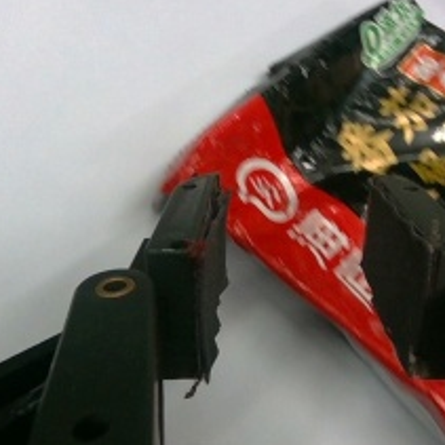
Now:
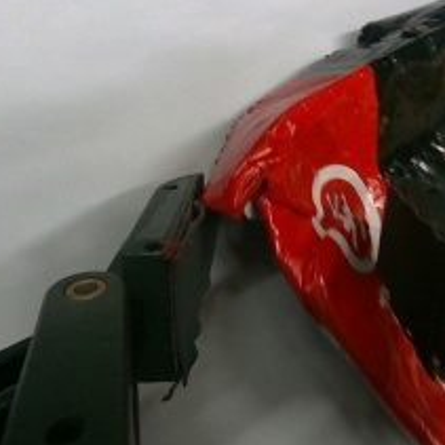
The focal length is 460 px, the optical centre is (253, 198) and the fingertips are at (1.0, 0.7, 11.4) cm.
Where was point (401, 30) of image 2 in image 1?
[289, 64]
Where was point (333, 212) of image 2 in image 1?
[255, 187]
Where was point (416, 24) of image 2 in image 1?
[299, 57]
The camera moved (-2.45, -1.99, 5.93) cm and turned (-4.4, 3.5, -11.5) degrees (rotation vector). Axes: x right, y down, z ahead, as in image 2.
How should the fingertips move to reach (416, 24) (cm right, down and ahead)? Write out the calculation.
In image 1: (299, 57)
Lens distortion: small
Without the rotation = (299, 57) rotated by (4.4, -3.5, 11.5) degrees = (303, 28)
Parallax in x = 303 - 416 = -113 px
Pixels from centre = 303 - 253 = 50 px
Depth = (focal length * move right - pixels from centre * move ahead) / parallax = (460 * (-2.45) - 50 * 5.93) / (-113) = (-1127 - 296.5) / (-113) = -1423.5 / (-113) = 12.6 cm
Right of the camera = (x - centre x) * depth / focal length = (416 - 253) * 12.6 / 460 = 4.5 cm
Down from the camera = (y - centre y) * depth / focal length = (24 - 198) * 12.6 / 460 = -4.8 cm
From the fingertips = (right, down, depth) - fingertips = (4.5, -4.8, 12.6) - (1.0, 0.7, 11.4) = (3.5, -5.5, 1.2) cm
Between the fingers? no
